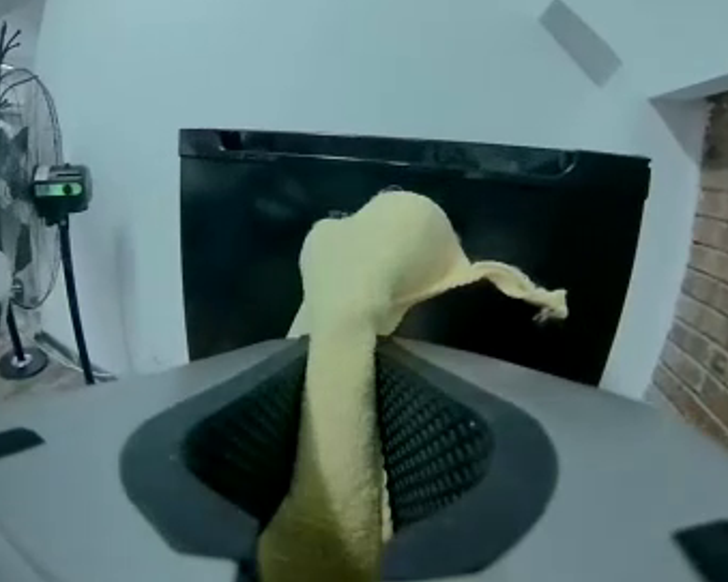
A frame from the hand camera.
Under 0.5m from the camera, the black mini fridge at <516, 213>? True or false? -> True.
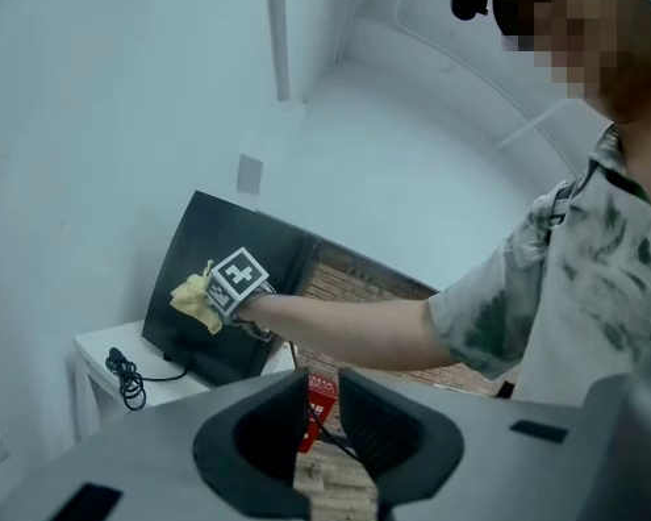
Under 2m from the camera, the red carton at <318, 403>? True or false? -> True.
